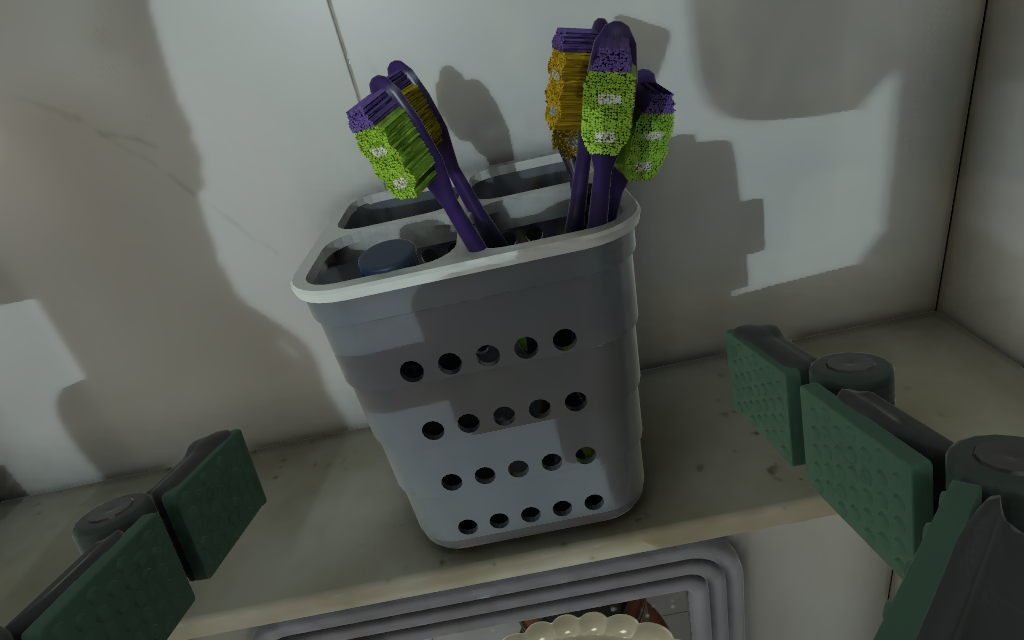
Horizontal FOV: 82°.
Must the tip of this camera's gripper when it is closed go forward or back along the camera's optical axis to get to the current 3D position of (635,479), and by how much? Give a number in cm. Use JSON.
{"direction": "forward", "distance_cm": 7.2}

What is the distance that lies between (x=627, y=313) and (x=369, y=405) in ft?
0.315

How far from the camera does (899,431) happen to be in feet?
0.332

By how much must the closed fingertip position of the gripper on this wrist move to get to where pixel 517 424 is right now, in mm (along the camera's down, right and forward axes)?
(10, 9, 44)

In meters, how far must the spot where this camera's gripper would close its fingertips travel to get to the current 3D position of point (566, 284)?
0.049

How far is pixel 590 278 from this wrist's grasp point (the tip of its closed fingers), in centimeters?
5.5

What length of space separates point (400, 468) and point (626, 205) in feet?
0.422

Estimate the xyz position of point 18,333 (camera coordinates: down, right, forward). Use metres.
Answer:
(0.007, -0.254, 0.301)

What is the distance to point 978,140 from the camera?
0.277 m

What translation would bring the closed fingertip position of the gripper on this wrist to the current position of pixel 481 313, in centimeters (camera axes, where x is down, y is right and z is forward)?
(-3.0, -0.3, 2.1)

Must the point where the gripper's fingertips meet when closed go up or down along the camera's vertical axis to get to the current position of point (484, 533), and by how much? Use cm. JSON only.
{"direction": "down", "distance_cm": 6.0}

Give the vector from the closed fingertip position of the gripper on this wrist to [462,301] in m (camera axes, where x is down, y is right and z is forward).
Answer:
(-0.034, -0.009, 0.017)

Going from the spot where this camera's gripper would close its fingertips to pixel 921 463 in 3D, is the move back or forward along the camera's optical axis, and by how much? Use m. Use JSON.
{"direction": "back", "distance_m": 0.077}

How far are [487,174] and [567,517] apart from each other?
0.507 feet

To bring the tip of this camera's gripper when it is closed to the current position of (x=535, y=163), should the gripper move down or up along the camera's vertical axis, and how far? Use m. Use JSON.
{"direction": "up", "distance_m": 0.100}

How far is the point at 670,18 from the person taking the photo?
9.91 inches

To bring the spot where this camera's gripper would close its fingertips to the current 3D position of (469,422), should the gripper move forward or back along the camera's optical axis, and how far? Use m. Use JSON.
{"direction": "forward", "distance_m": 0.064}

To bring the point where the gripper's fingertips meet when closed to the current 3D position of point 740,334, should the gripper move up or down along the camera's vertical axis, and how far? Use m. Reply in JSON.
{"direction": "up", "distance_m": 0.024}

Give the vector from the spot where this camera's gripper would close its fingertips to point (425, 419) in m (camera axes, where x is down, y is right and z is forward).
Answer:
(0.007, -0.024, 0.041)

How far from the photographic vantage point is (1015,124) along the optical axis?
25.5 centimetres
